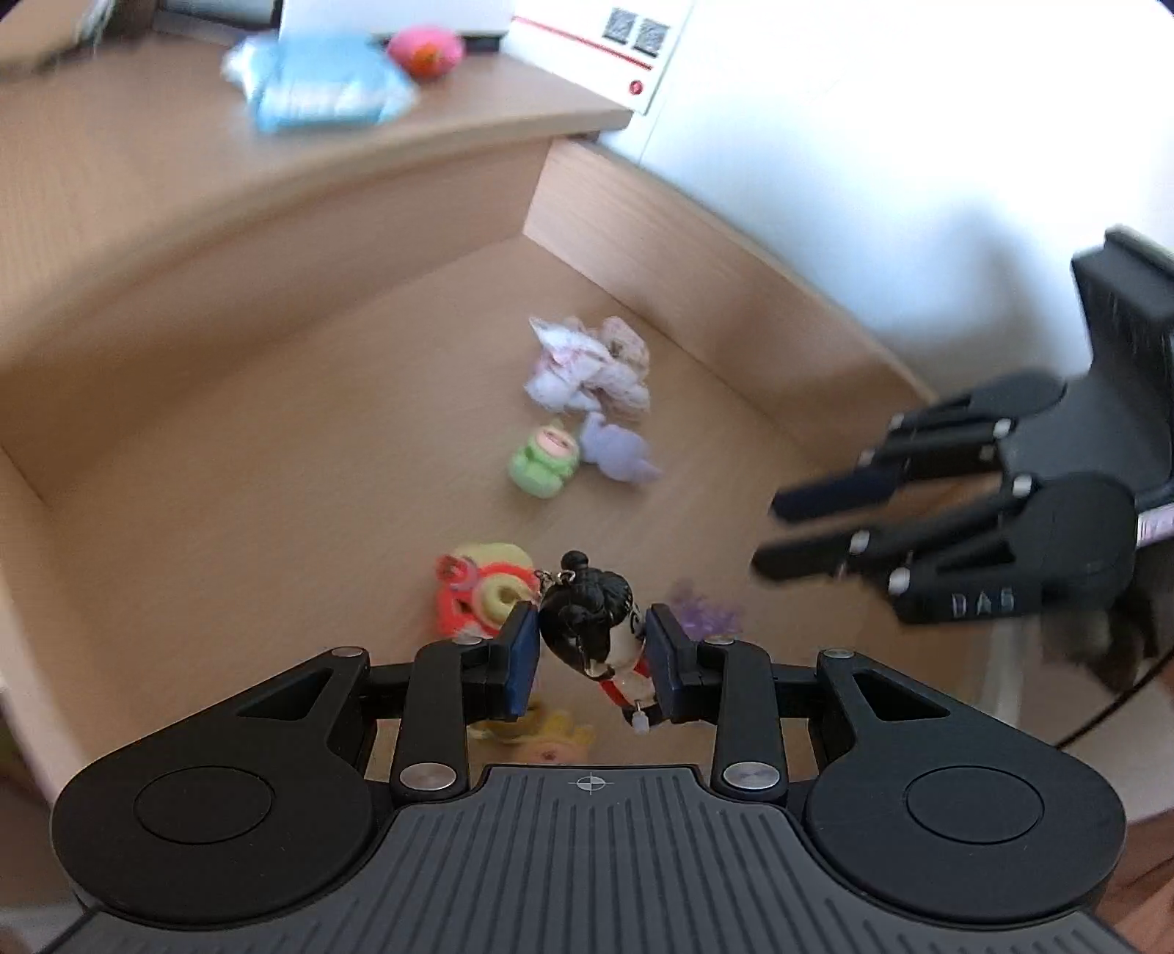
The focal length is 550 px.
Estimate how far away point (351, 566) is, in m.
0.22
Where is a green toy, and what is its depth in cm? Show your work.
Location: (544, 465)
Edges: (523, 489), (569, 434)
Apparent size = sqrt((569 - 523)**2 + (489 - 434)**2) = 72 px
Real size ~ 3.5 cm
Depth = focal length * real size / apparent size = 550 * 3.5 / 72 = 26.7 cm
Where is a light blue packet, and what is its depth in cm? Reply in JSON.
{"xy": [295, 81], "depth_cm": 20.1}
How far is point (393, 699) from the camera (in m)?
0.09
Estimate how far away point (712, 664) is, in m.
0.10
